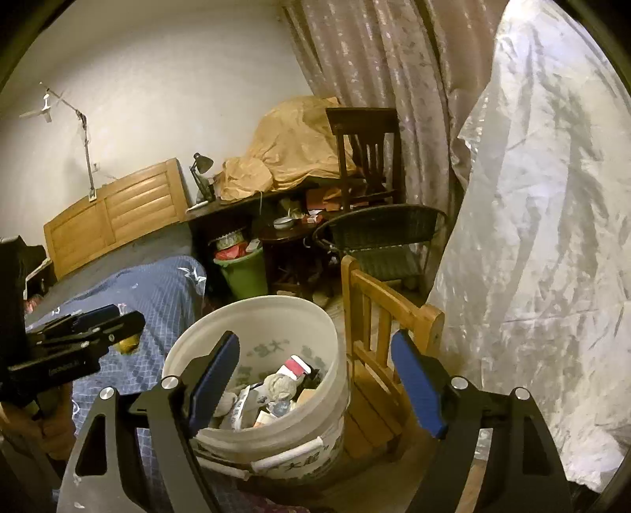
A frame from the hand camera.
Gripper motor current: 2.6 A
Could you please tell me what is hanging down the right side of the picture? A shiny, silvery-white sheet
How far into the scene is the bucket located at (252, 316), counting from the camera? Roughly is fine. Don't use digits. forty-one centimetres
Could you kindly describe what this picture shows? It shows a cluttered bedroom seen past an open gripper with blue pads, with a white bucket of assorted items, wooden chairs, a bed with a blue patterned cover, a desk partly covered by a tan cloth, and curtains.
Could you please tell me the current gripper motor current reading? 2.6 A
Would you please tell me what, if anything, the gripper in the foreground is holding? The gripper is open and isn't holding anything.
